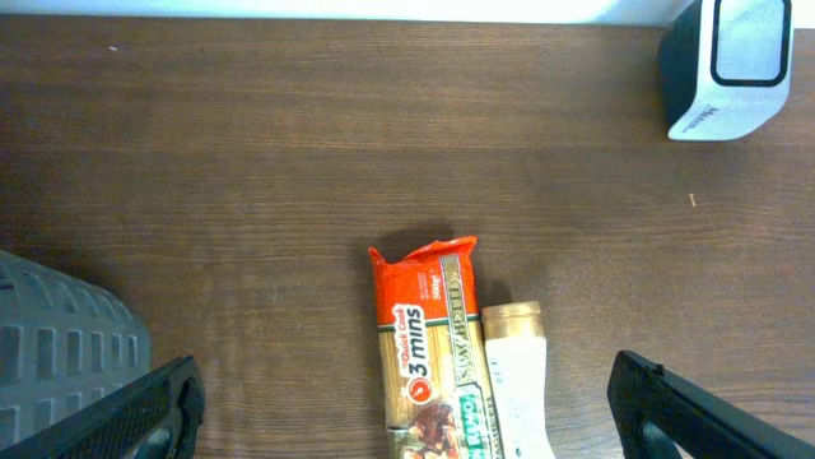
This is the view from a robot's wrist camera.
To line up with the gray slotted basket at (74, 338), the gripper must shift left.
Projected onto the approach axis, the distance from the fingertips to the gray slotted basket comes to 11.0 centimeters.
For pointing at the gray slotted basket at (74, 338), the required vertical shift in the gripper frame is down.
